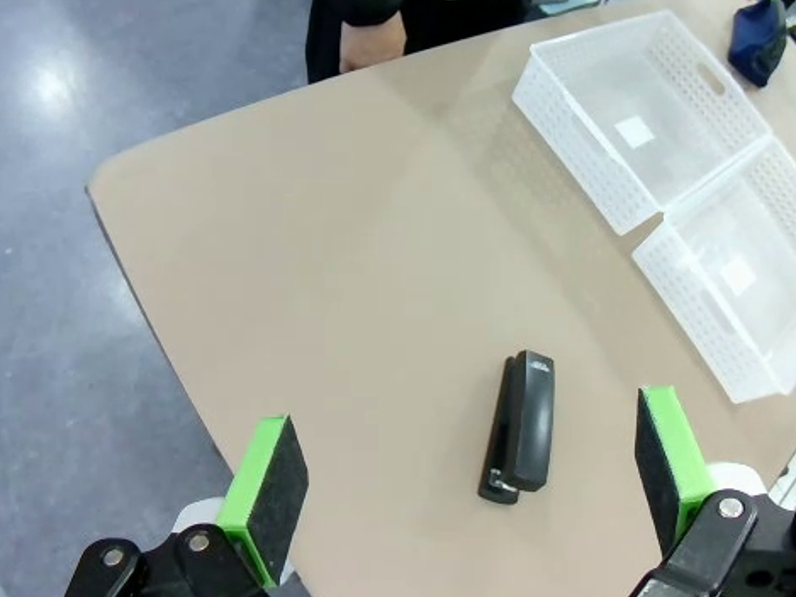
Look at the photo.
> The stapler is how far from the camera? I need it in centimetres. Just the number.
43
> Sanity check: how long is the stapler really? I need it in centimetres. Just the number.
12
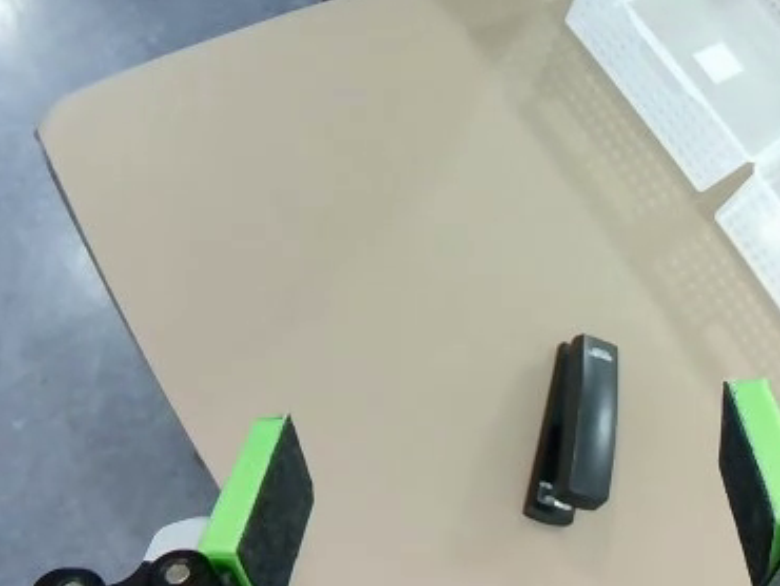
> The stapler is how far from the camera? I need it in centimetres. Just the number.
43
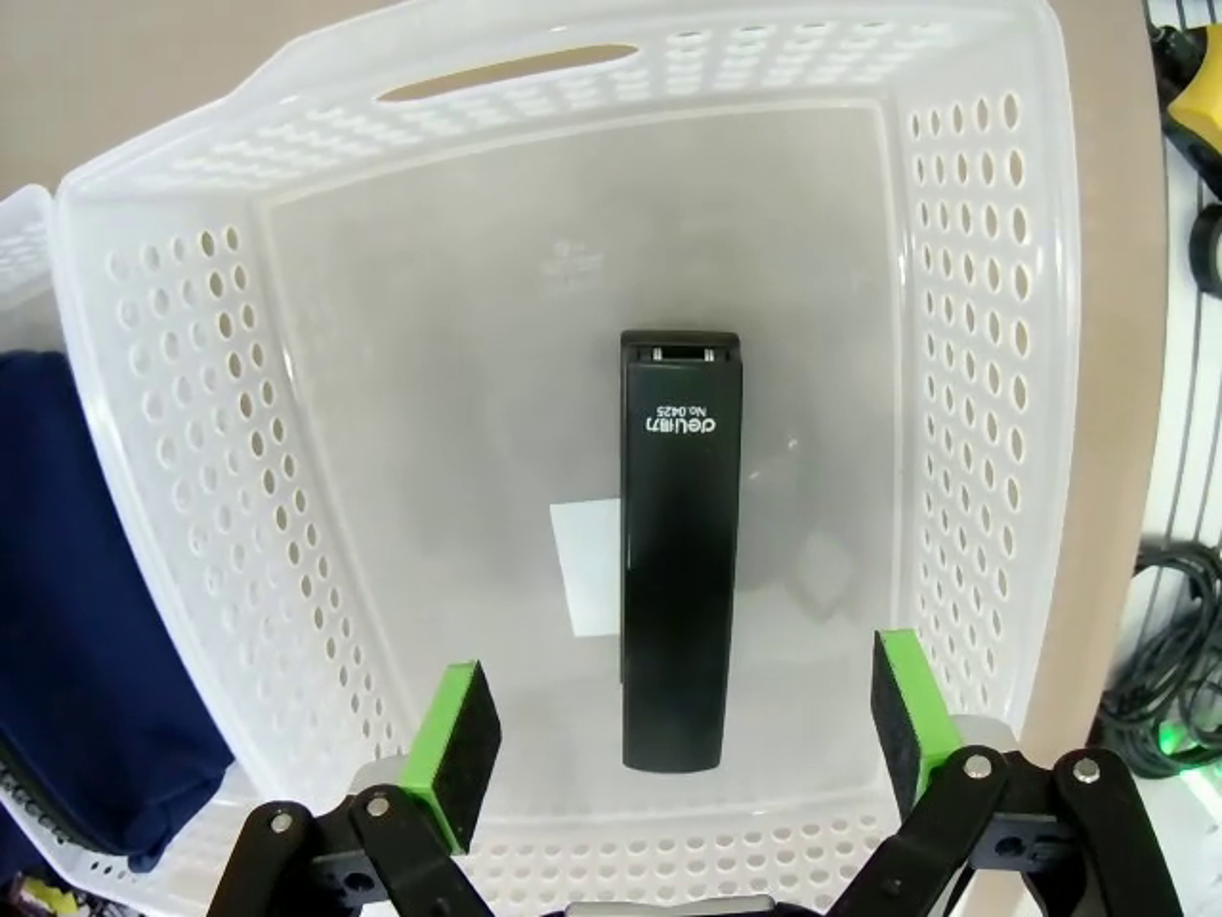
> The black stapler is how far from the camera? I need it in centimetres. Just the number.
17
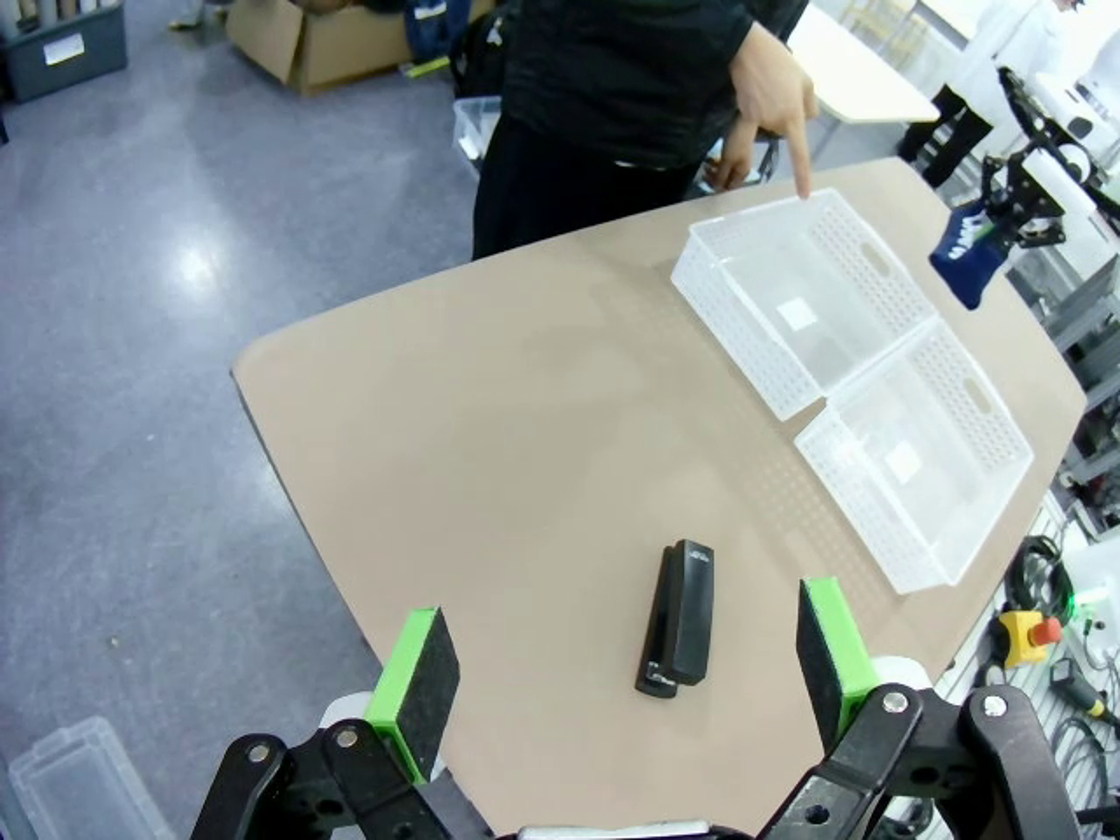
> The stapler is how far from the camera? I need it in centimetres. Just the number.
43
